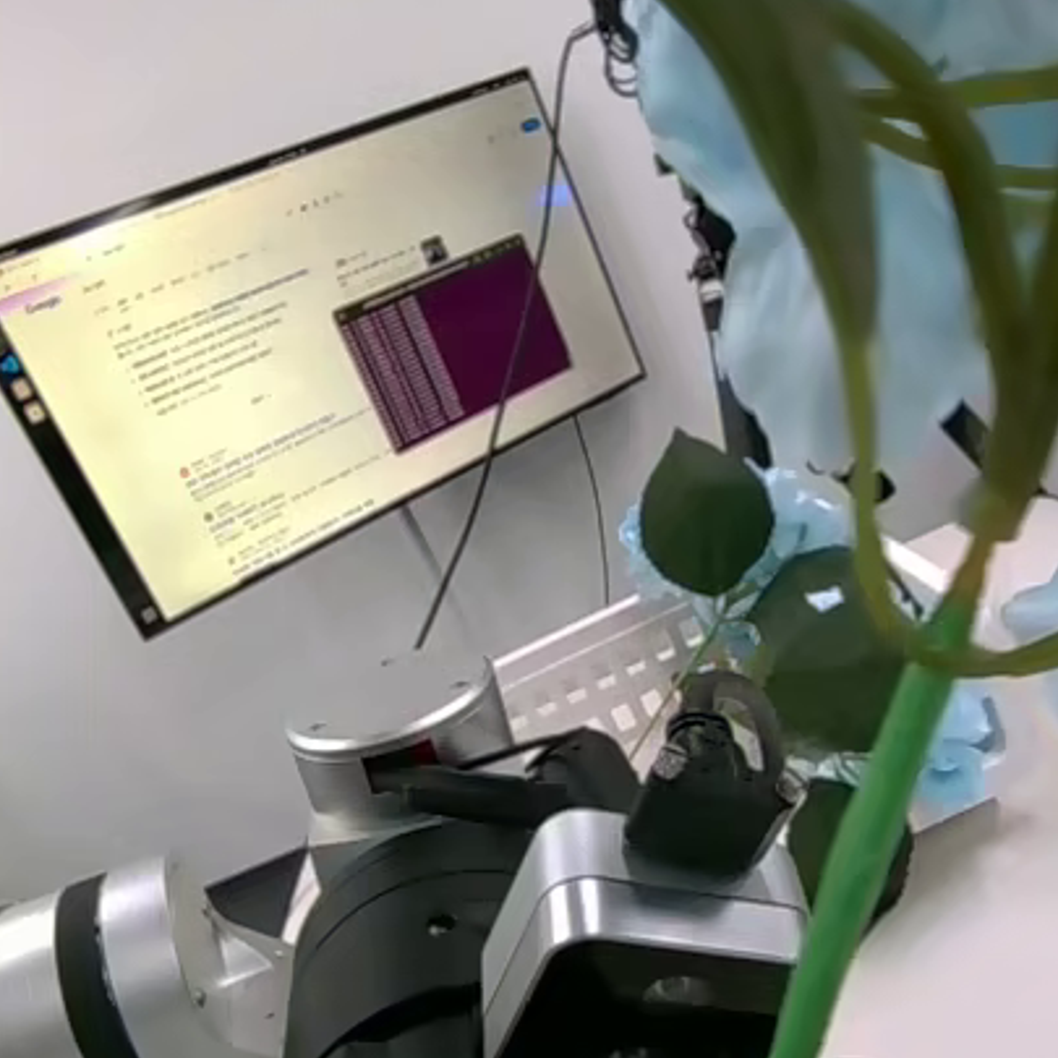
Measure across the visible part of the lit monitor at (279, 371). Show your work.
Real size ≈ 90.4 cm
Opposite edges: (39, 453), (526, 288)
Apparent size = sqrt((526 - 39)^2 + (453 - 288)^2) = 514 px
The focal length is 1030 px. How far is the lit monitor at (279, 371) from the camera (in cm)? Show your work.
Distance from the camera = focal length * real size / apparent size = 1030 * 90.4 / 514 = 181.2 cm
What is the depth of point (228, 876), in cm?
251.0
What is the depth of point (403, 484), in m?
1.886
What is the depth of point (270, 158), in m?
1.730
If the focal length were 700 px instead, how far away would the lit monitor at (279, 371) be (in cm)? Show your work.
Distance from the camera = focal length * real size / apparent size = 700 * 90.4 / 514 = 123.1 cm
